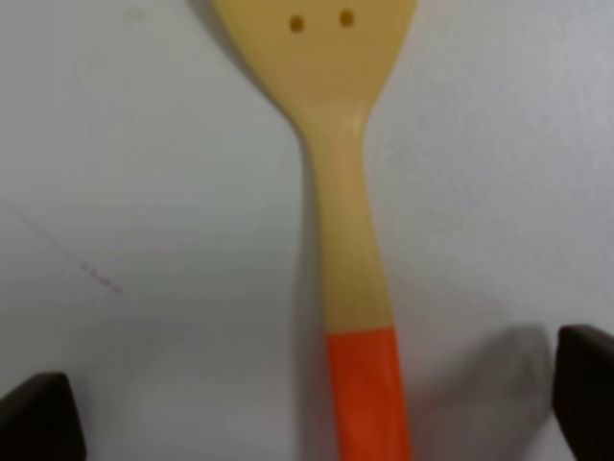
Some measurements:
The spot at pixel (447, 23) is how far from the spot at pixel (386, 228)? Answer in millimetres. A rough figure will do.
42
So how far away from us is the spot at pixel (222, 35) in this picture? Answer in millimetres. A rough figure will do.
115
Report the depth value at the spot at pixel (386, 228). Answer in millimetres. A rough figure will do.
117
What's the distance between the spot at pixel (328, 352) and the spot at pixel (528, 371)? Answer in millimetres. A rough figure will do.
42
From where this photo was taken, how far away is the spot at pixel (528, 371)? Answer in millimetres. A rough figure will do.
118
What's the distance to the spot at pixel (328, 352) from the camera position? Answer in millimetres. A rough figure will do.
110
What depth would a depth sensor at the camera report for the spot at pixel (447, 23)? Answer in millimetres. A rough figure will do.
115
